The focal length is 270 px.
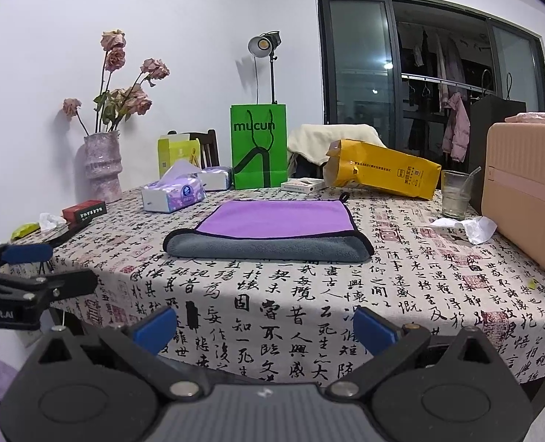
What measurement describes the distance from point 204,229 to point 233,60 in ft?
5.93

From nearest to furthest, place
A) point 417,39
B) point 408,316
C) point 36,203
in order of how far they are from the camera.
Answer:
point 408,316
point 36,203
point 417,39

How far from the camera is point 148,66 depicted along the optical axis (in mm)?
710

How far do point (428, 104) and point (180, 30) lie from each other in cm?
302.7

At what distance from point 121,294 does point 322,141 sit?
4.911ft

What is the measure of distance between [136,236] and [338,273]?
36.5 centimetres

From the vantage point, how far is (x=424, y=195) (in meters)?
0.69

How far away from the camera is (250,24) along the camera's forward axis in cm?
191.6

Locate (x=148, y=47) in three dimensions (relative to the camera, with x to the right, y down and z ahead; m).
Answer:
(-0.558, -0.818, 0.972)

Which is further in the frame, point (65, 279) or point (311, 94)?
point (311, 94)

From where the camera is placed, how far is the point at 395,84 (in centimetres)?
192.0

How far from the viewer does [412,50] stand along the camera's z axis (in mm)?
2632

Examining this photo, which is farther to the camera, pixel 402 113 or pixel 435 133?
pixel 435 133

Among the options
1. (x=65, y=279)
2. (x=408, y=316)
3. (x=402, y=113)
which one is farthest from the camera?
(x=402, y=113)

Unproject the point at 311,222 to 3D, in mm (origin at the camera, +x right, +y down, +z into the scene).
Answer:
(72, 2, 499)

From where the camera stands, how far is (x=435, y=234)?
436 millimetres

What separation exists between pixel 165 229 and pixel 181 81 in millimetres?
1116

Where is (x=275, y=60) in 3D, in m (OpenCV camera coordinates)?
(0.028, -1.300, 1.926)

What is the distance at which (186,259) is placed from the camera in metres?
0.37

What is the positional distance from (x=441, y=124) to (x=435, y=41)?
1137 mm

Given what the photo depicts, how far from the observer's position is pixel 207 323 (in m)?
0.30

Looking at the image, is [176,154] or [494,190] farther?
[176,154]

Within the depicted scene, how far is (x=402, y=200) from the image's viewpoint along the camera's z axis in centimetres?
68.8
